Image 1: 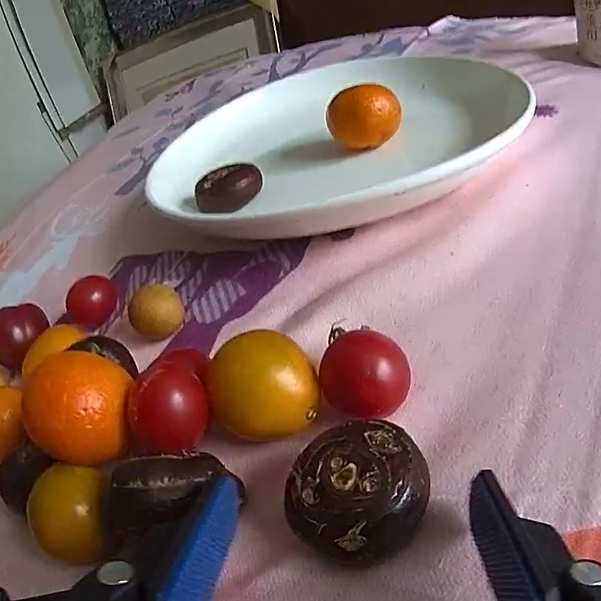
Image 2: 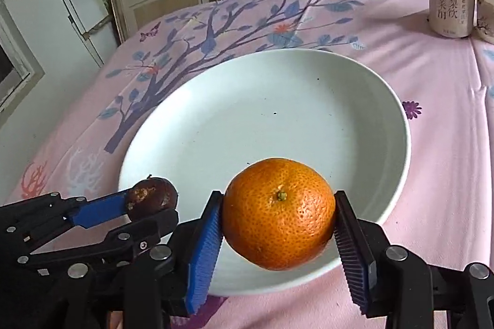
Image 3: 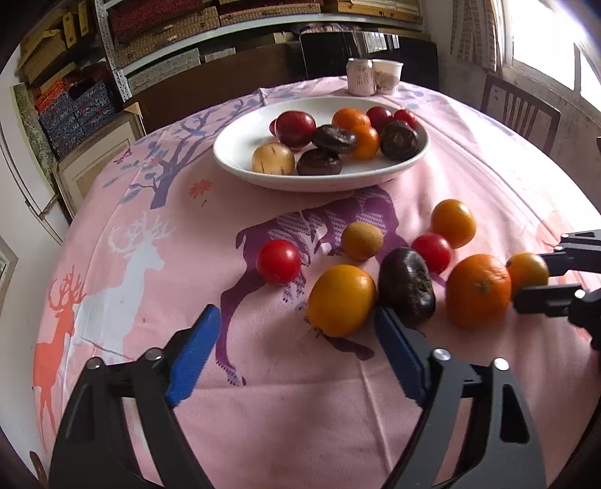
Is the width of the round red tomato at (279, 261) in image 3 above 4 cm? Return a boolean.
false
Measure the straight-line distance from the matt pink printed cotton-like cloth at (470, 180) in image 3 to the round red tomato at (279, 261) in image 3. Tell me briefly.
About 22.9 cm.
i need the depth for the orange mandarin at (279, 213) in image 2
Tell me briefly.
Roughly 9.5 cm from the viewpoint.
